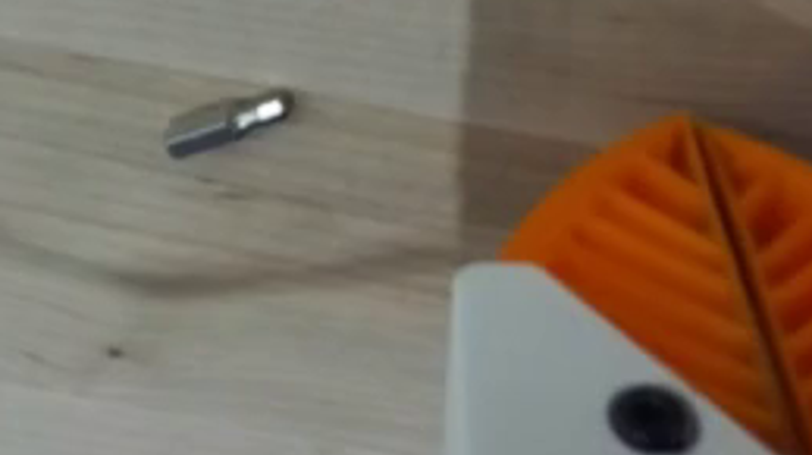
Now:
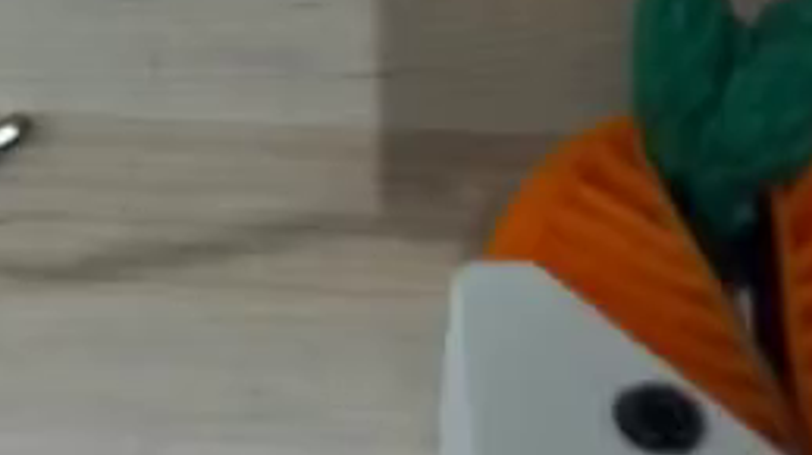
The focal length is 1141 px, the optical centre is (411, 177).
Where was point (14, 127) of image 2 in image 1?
[279, 103]
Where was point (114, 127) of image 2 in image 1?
[379, 118]
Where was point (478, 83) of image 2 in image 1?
[777, 128]
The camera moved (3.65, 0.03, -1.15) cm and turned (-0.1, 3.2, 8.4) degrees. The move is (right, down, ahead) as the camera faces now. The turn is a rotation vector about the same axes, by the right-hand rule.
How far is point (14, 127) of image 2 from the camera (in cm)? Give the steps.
In image 1: (279, 103)
Lens distortion: small
Corrected for the turn = (279, 103) rotated by (0.1, -3.2, -8.4) degrees = (204, 125)
Shift in x = 204 - 14 = 190 px
Pixels from centre = 204 - 411 = -207 px
Depth = (focal length * move right - pixels from centre * move ahead) / shift = (1141 * 3.65 - (-207) * (-1.15)) / 190 = (4164.65 - 238.05) / 190 = 3926.6 / 190 = 20.7 cm
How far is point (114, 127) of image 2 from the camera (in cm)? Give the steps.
In image 1: (379, 118)
Lens distortion: small
Corrected for the turn = (379, 118) rotated by (0.1, -3.2, -8.4) degrees = (307, 126)
Shift in x = 307 - 114 = 193 px
Pixels from centre = 307 - 411 = -104 px
Depth = (focal length * move right - pixels from centre * move ahead) / shift = (1141 * 3.65 - (-104) * (-1.15)) / 193 = (4164.65 - 119.6) / 193 = 4045.05 / 193 = 21.0 cm
